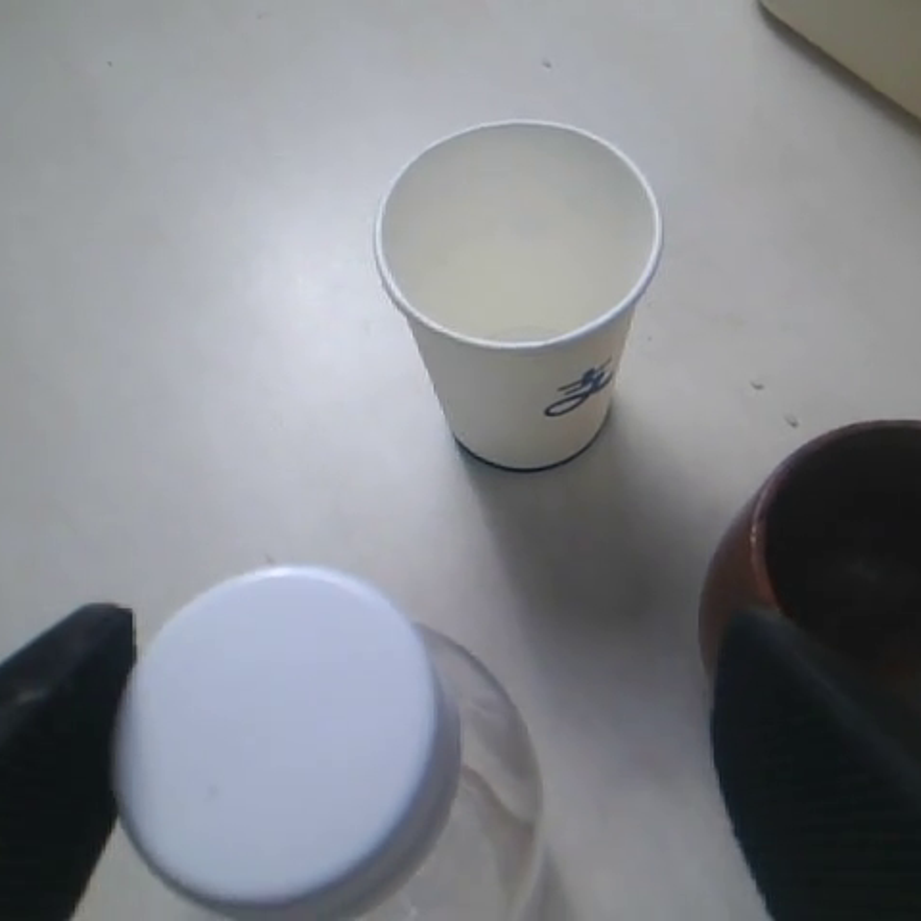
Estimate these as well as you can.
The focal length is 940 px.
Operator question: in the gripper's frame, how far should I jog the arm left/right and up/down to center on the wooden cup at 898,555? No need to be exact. Right by 12 centimetres, down by 4 centimetres
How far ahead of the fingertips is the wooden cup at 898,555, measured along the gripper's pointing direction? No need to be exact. About 11 centimetres
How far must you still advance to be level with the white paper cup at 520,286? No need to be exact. About 20 centimetres
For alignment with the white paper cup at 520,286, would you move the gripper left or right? Right
